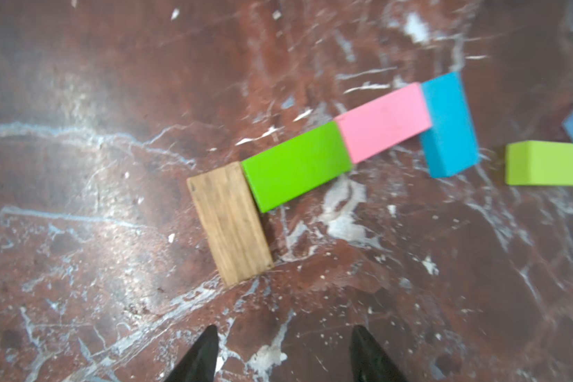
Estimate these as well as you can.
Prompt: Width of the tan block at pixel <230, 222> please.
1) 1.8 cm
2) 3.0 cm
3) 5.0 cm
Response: 2) 3.0 cm

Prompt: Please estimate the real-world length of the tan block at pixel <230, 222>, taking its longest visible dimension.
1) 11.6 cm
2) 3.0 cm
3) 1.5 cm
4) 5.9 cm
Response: 4) 5.9 cm

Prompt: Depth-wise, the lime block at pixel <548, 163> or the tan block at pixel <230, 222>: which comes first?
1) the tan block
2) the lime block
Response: 1) the tan block

